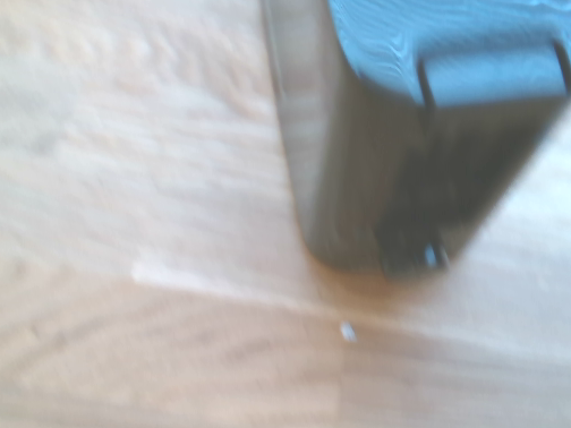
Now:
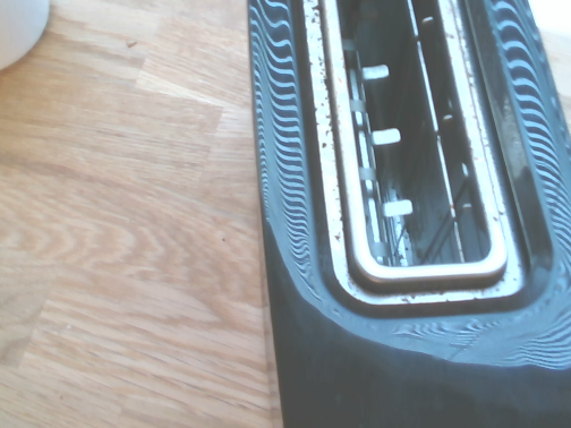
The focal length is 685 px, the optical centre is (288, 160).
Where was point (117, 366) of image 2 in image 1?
[148, 154]
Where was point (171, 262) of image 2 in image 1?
[187, 68]
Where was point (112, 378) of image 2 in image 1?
[145, 164]
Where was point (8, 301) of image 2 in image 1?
[40, 105]
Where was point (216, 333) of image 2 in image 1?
[235, 125]
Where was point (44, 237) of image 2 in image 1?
[66, 47]
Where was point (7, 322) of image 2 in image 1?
[41, 122]
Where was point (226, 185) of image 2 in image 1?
[231, 1]
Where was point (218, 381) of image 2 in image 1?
[240, 163]
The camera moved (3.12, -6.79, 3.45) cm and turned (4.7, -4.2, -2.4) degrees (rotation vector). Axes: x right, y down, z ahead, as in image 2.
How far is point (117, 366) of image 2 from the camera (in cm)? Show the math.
Match in image 1: (148, 154)
Lens distortion: small
Without the rotation = (148, 154) rotated by (-4.7, 4.2, 2.4) degrees = (199, 205)
Shift in y = 205 − 366 = -161 px
Pixels from centre = 205 − 160 = 45 px
Depth = (focal length × move down − pixels from centre × move ahead) ÷ shift = (685 × (-6.79) − 45 × 3.45) ÷ (-161) = (-4651.15 − 155.25) ÷ (-161) = -4806.4 ÷ (-161) = 29.9 cm
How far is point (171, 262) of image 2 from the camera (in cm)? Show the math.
Match in image 1: (187, 68)
Lens distortion: small
Without the rotation = (187, 68) rotated by (-4.7, 4.2, 2.4) degrees = (241, 122)
Shift in y = 122 − 262 = -140 px
Pixels from centre = 122 − 160 = -38 px
Depth = (focal length × move down − pixels from centre × move ahead) ÷ shift = (685 × (-6.79) − (-38) × 3.45) ÷ (-140) = (-4651.15 − (-131.1)) ÷ (-140) = -4520.05 ÷ (-140) = 32.3 cm
